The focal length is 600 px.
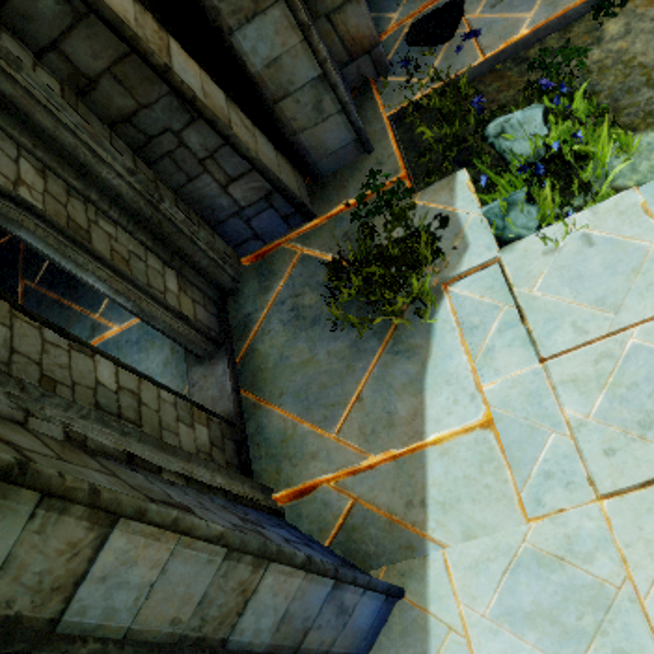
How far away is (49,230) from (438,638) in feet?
13.6

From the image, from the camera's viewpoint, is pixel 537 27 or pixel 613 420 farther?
pixel 537 27

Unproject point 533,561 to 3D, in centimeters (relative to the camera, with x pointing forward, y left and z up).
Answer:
(404, -148, -169)

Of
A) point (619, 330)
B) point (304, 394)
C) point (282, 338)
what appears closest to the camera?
point (619, 330)

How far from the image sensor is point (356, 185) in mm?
6494

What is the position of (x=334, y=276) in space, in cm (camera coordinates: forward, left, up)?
(585, -7, 42)

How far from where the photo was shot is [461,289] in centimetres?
541

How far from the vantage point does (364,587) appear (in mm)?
3868

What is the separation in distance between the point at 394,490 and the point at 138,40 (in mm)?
3925

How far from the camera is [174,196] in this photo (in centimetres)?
591

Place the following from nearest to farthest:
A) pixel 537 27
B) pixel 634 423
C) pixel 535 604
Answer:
pixel 535 604 → pixel 634 423 → pixel 537 27

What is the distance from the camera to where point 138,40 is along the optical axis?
4.81 m

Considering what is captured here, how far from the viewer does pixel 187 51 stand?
561cm

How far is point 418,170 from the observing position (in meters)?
6.50

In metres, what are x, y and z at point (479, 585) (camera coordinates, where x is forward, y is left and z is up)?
(4.11, -1.12, -1.91)

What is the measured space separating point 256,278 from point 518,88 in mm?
3192

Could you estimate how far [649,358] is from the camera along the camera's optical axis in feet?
14.4

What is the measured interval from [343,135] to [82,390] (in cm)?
383

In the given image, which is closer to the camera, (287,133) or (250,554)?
(250,554)

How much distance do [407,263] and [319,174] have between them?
177cm

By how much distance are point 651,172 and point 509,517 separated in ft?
10.4

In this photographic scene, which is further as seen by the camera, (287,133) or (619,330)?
(287,133)

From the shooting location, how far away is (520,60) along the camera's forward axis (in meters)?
6.54
